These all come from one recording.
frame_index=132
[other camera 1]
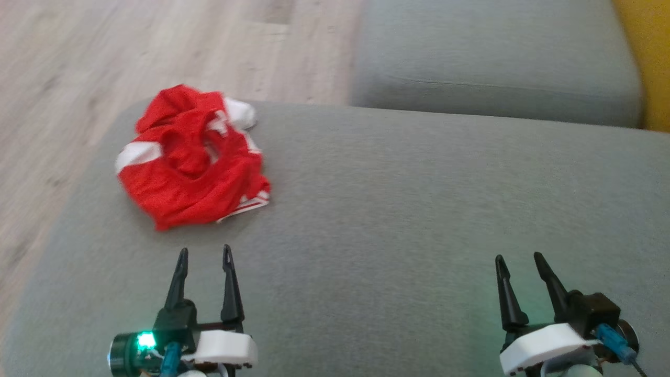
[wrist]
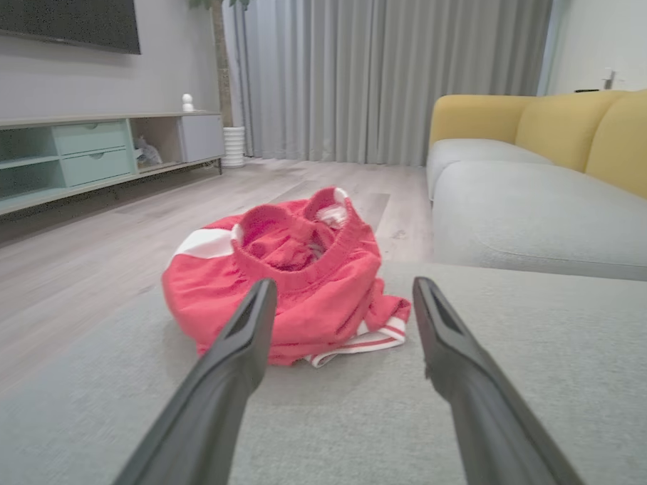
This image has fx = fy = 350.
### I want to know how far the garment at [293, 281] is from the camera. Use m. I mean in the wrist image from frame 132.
0.27 metres

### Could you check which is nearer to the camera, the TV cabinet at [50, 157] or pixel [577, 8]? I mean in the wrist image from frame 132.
The TV cabinet at [50, 157]

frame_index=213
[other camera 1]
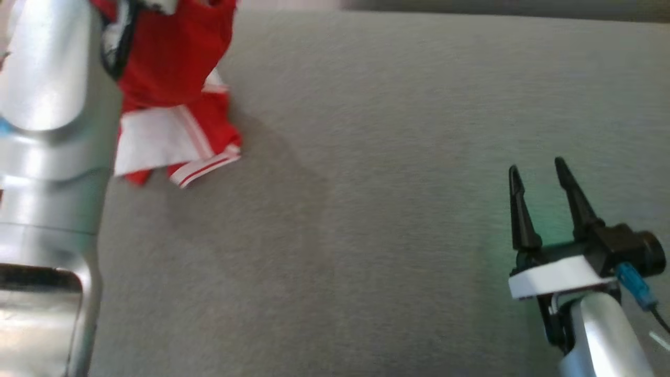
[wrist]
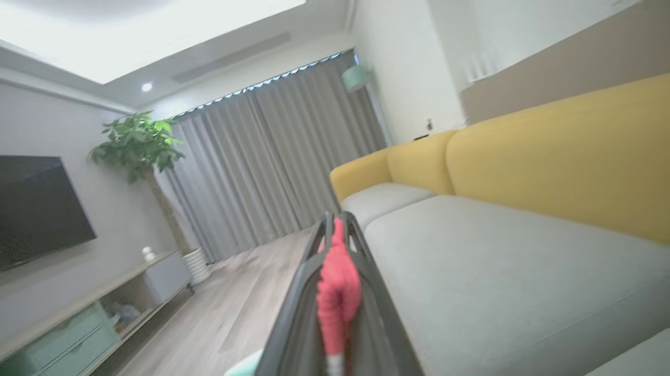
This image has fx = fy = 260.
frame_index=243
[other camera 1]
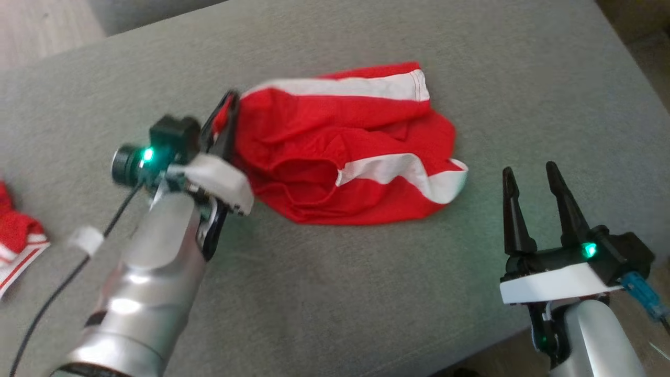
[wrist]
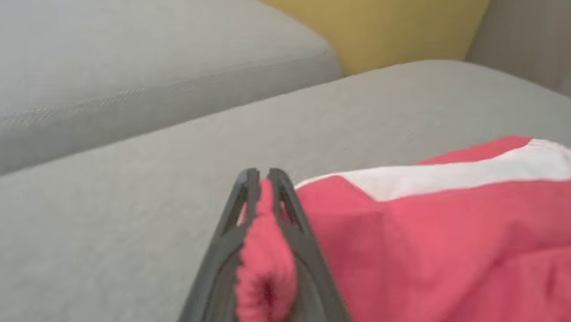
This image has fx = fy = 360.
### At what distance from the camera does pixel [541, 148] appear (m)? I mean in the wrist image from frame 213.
0.83 metres

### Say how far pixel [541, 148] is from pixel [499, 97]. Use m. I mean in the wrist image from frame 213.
0.66 metres

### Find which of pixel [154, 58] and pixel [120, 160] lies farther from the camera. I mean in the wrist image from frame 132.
Pixel [154, 58]

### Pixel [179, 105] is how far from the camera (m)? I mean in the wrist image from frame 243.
0.43 metres

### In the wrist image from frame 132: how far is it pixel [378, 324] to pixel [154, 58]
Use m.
3.06 metres

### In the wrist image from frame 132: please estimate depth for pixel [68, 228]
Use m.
1.74 metres

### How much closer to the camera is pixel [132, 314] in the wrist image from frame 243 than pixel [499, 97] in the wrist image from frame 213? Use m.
1.20 metres

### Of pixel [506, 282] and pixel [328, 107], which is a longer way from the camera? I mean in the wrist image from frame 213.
Pixel [328, 107]

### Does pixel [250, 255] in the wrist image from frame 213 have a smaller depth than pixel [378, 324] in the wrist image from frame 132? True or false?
False

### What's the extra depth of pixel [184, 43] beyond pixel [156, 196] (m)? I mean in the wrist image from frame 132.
0.66 metres

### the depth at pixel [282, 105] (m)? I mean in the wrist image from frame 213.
3.47 metres

